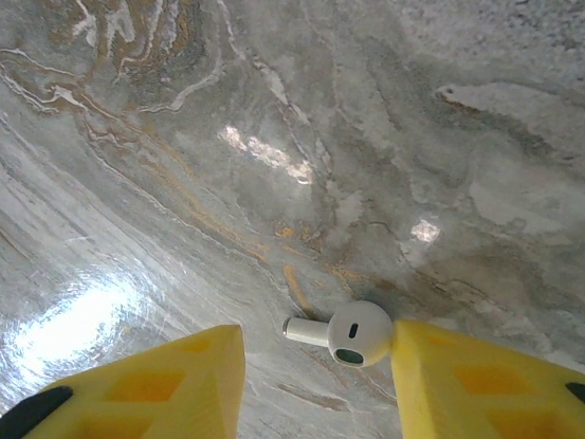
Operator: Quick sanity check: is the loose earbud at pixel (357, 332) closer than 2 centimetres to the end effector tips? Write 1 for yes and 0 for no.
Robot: 1
